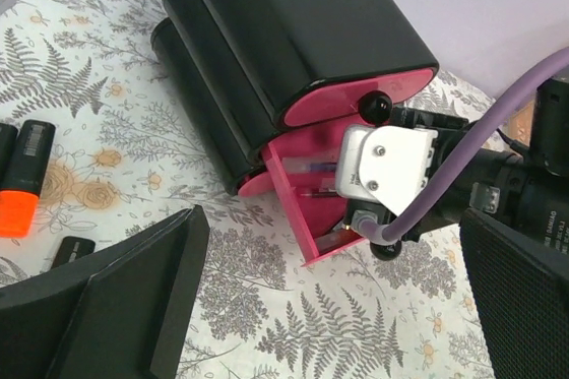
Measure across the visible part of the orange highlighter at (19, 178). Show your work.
Actual size ~ 2.7 cm
Edge pixels: (6, 174), (40, 185)
Size in the image = sqrt((40 - 6)**2 + (185 - 174)**2) = 36 px
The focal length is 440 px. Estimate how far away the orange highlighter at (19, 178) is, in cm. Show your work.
Depth = focal length * actual size / size in the image = 440 * 2.7 / 36 = 33.0 cm
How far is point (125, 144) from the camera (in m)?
0.416
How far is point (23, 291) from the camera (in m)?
0.076
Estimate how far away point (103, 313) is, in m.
0.083
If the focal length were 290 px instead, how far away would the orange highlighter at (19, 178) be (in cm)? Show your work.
Depth = focal length * actual size / size in the image = 290 * 2.7 / 36 = 21.8 cm
